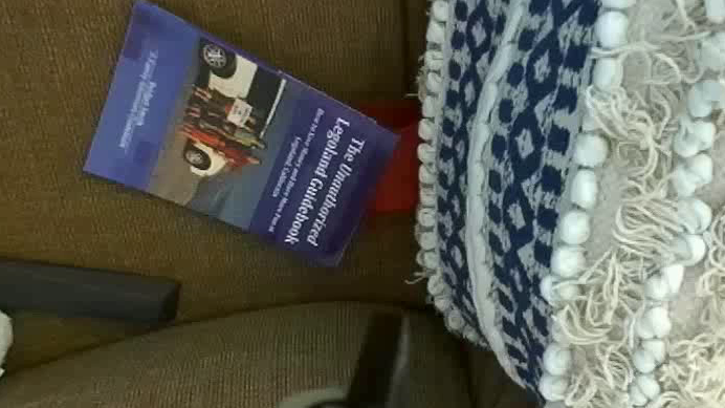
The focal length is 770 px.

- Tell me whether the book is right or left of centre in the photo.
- left
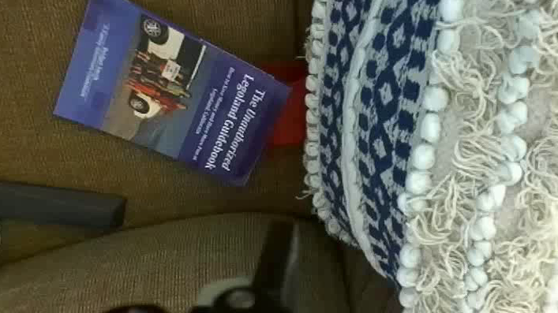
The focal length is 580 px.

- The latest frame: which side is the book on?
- left
